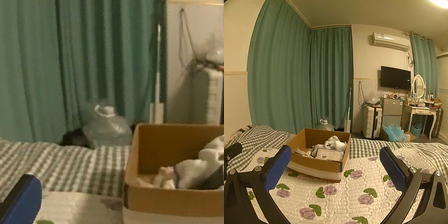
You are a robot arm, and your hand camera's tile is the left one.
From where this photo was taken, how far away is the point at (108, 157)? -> about 56.6 cm
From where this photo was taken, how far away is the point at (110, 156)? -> about 57.1 cm
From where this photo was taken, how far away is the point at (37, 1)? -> about 163.6 cm
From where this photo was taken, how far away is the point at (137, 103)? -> about 233.0 cm
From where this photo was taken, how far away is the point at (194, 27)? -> about 203.0 cm
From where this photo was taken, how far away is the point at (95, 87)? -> about 229.6 cm
